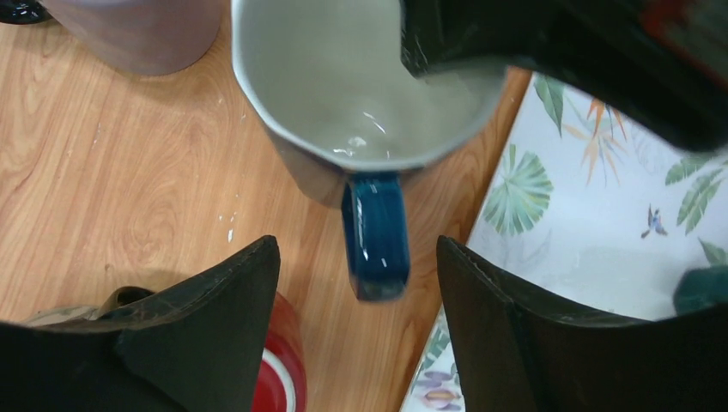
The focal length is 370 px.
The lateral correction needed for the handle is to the right.
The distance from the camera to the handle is 10.6 cm.
